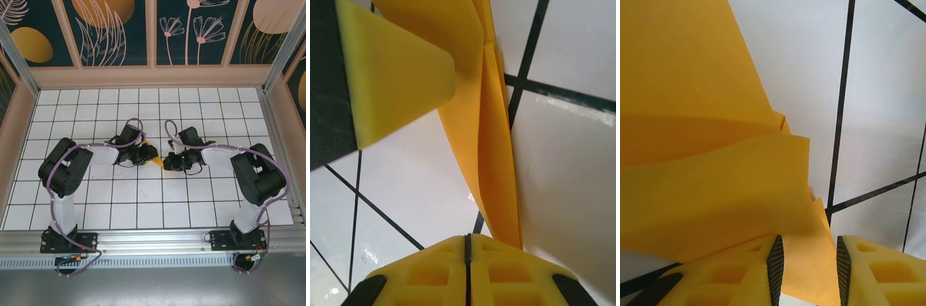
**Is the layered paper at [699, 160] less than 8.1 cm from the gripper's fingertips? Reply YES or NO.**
YES.

